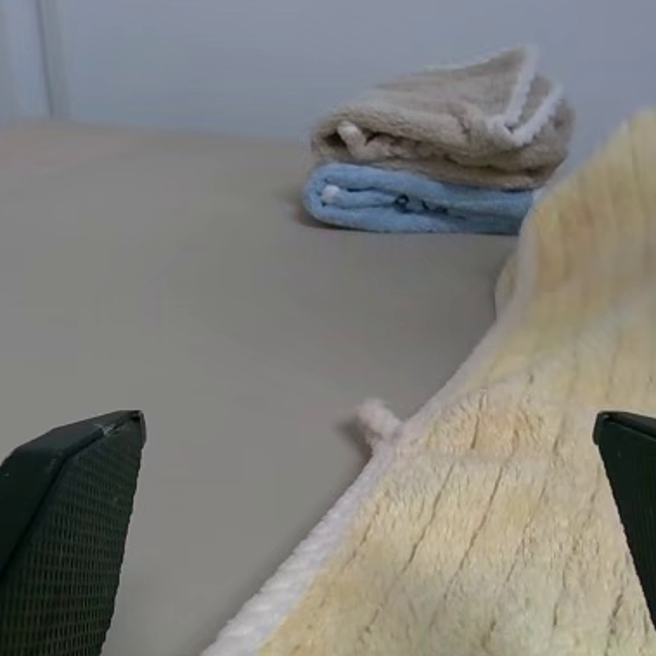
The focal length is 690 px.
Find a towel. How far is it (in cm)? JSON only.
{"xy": [490, 123], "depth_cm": 40.5}
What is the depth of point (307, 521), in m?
0.195
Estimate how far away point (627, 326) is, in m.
0.260
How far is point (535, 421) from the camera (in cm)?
21.2
